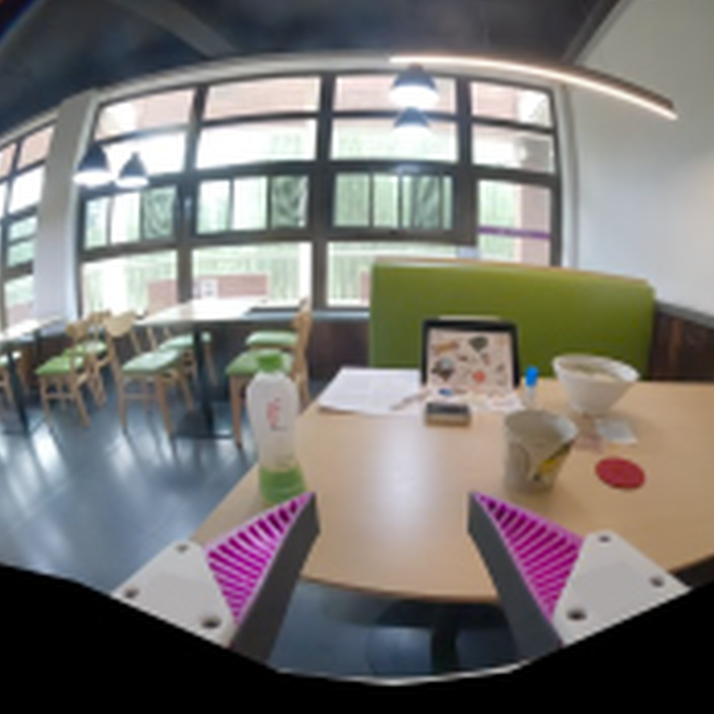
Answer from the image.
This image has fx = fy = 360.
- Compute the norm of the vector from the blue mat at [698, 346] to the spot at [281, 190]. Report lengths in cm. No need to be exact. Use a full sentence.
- I can't tell, because I don't see any blue mat.
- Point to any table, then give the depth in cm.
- [387, 519], 40 cm
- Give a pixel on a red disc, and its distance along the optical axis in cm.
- [625, 473], 41 cm
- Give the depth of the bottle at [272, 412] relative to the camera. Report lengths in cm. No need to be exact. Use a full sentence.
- Measured from the camera, the bottle at [272, 412] is 40 cm away.
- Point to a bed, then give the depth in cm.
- I don't see the bed anywhere in the frame.
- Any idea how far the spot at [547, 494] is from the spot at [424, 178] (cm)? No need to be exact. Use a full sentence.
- The actual distance between the spot at [547, 494] and the spot at [424, 178] is close to 335 cm.
